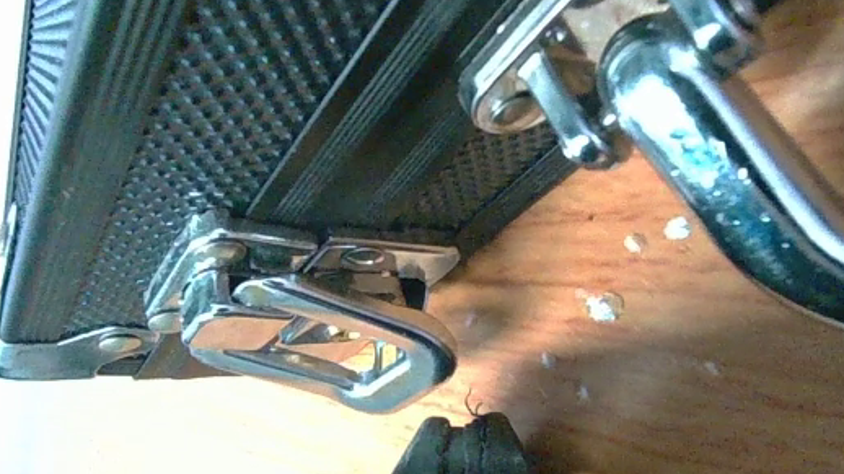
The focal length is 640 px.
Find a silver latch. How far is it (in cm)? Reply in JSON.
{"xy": [268, 303], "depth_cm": 8.1}
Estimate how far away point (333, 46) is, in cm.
5.9
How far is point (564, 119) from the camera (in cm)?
6.0
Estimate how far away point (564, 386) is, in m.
0.089
